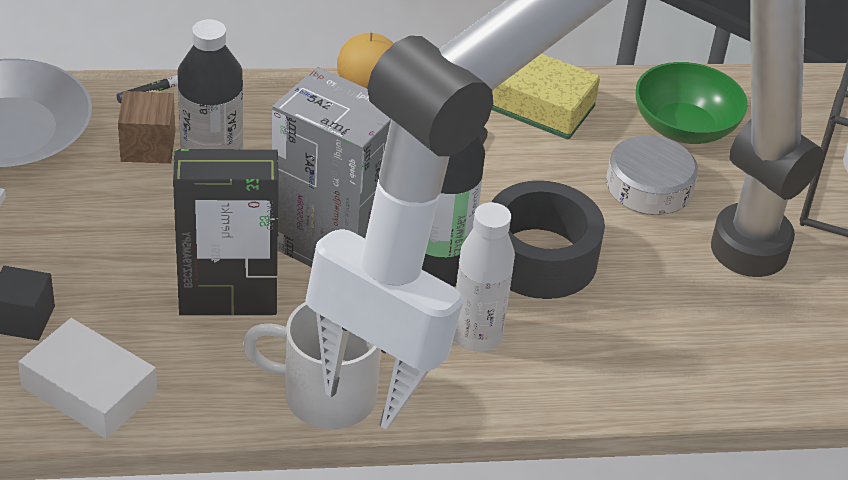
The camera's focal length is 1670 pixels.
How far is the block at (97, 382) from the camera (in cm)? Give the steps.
Actual size ≈ 10.0 cm
Edge pixels: (37, 345), (139, 408)
Size in pixels = sqrt((139 - 37)^2 + (408 - 345)^2) = 120 px
Distance = focal length * actual size / size in pixels = 1670 * 10.0 / 120 = 139.2 cm
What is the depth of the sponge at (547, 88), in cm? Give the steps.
Actual size ≈ 7.3 cm
Edge pixels: (533, 125), (558, 60)
Size in pixels = sqrt((558 - 533)^2 + (125 - 60)^2) = 70 px
Distance = focal length * actual size / size in pixels = 1670 * 7.3 / 70 = 174.2 cm
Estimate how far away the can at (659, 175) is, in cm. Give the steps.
Actual size ≈ 8.4 cm
Edge pixels: (608, 166), (695, 183)
Size in pixels = sqrt((695 - 608)^2 + (183 - 166)^2) = 89 px
Distance = focal length * actual size / size in pixels = 1670 * 8.4 / 89 = 157.6 cm
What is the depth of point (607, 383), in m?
1.433
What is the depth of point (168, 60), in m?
3.018
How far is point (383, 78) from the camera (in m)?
1.061
